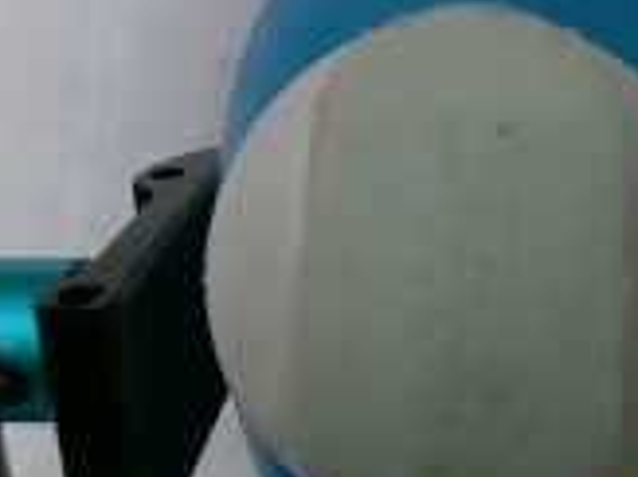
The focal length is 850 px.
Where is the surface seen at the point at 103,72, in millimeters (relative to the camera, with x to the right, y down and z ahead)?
(-61, -49, 256)

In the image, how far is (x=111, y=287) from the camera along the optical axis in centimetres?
8.0

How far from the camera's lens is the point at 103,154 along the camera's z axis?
25.9cm

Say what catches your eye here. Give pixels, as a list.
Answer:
- white cap [475, 318]

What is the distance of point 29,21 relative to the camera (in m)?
0.259

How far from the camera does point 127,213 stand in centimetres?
26.0

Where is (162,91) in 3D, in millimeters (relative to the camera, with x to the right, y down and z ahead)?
(-44, -43, 252)

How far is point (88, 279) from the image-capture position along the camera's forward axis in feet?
0.272

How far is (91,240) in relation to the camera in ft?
0.864

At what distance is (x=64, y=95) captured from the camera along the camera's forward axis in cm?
25.9

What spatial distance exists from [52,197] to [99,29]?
2.02 inches

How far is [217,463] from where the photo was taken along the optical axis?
26.4 cm
